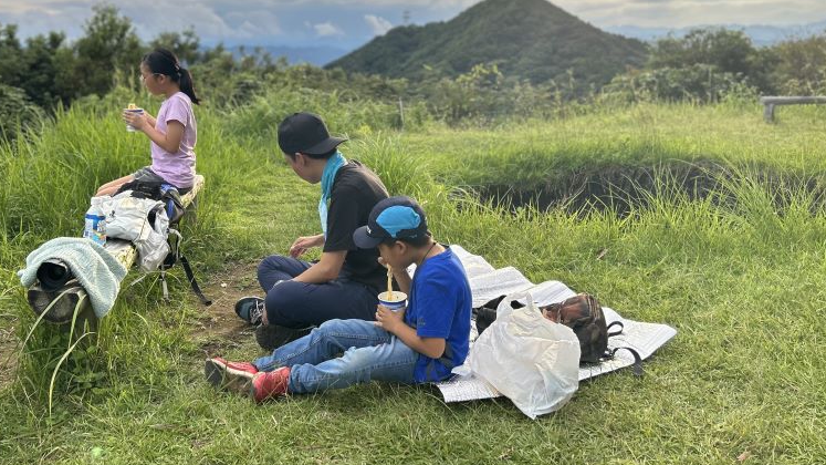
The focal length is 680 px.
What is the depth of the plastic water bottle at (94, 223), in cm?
379.5
